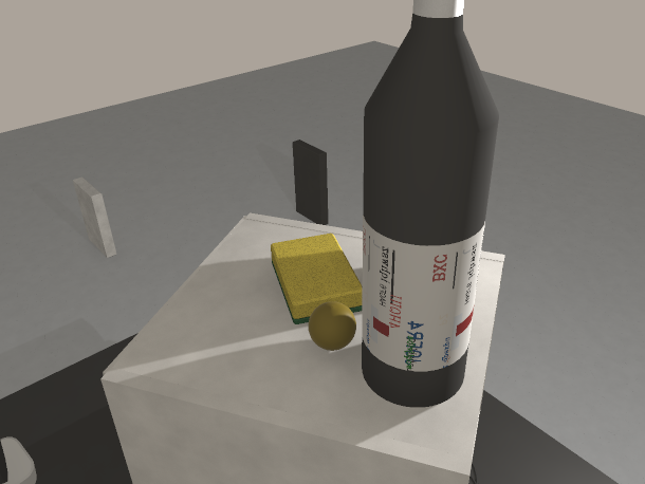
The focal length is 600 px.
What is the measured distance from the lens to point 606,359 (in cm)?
243.0

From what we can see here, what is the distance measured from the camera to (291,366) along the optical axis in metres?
0.521

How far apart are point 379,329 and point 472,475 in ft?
2.120

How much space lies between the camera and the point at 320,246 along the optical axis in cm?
62.7

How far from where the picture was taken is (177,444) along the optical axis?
1.740ft

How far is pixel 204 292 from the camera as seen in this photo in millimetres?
612

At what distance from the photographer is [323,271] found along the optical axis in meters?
0.591

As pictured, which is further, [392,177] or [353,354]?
[353,354]

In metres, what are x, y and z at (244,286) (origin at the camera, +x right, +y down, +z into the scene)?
(-0.079, 0.046, 0.617)

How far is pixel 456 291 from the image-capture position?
419 mm

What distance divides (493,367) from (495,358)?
0.051 meters

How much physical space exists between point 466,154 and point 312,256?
280 mm

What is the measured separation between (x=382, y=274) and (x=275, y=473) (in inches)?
8.07

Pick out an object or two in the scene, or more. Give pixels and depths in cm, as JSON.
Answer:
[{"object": "sponge", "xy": [314, 275], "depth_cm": 58.6}, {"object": "ball", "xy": [332, 326], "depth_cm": 50.9}, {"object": "bottle", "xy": [425, 204], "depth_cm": 37.6}]

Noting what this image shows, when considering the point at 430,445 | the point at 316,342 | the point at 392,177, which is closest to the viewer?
the point at 392,177

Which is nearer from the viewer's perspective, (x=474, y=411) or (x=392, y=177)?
(x=392, y=177)

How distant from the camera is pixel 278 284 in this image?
618 millimetres

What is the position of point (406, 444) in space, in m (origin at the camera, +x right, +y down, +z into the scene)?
(0.063, 0.151, 0.449)
